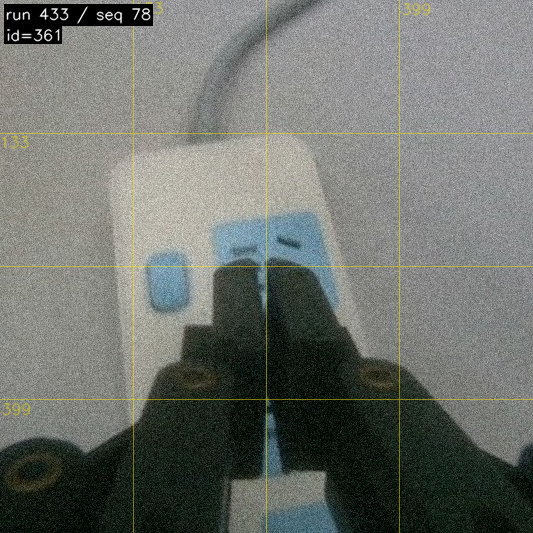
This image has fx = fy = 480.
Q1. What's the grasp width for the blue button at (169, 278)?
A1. 0.012 metres.

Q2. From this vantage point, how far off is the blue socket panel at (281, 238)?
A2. 0.152 metres.

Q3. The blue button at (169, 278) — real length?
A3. 0.019 metres.

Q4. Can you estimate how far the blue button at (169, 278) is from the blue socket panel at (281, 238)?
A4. 0.037 metres.

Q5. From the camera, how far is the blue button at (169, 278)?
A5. 0.145 metres.

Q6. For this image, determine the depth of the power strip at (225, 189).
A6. 0.159 metres.

